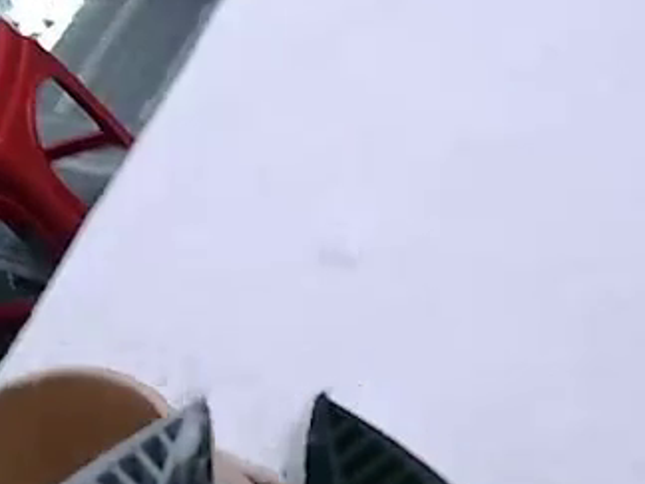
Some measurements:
the spot at pixel 373,467 depth estimate: 4.6 inches
the spot at pixel 172,170 to the spot at pixel 522,365 dist: 7.0 inches
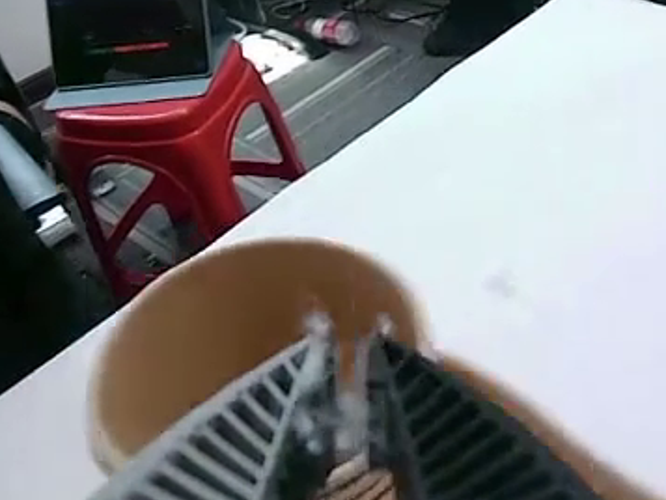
the spot at pixel 181,474 depth estimate: 3.8 inches
the spot at pixel 181,474 to the spot at pixel 659,461 dist: 10.7 inches
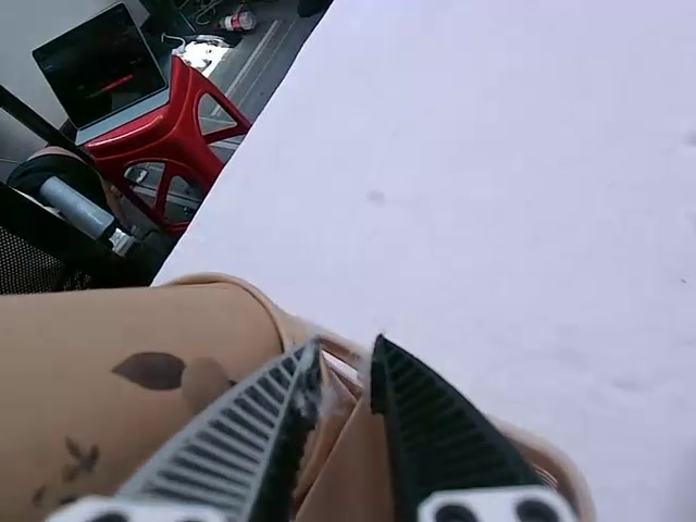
the spot at pixel 572,378 depth estimate: 10.2 inches
the spot at pixel 692,45 to the spot at pixel 460,89 dist: 5.6 inches
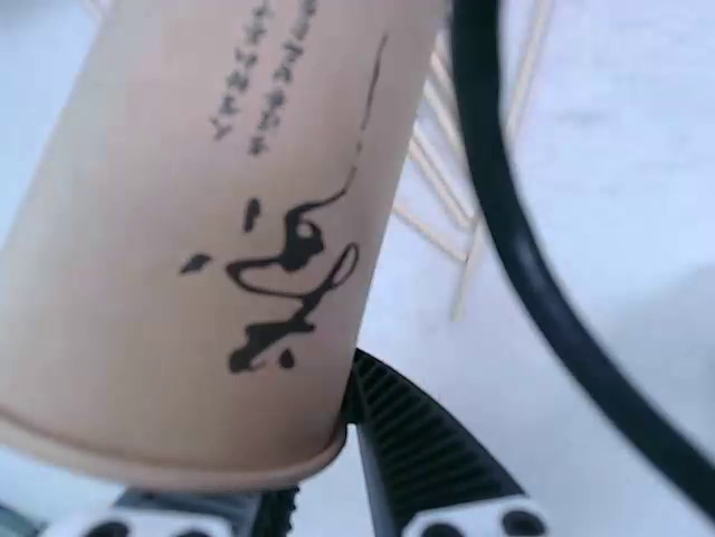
the paper cup located at 211,224 depth estimate: 4.4 inches
the paper cup located at 211,224 to the spot at pixel 140,316 dist: 1.0 inches
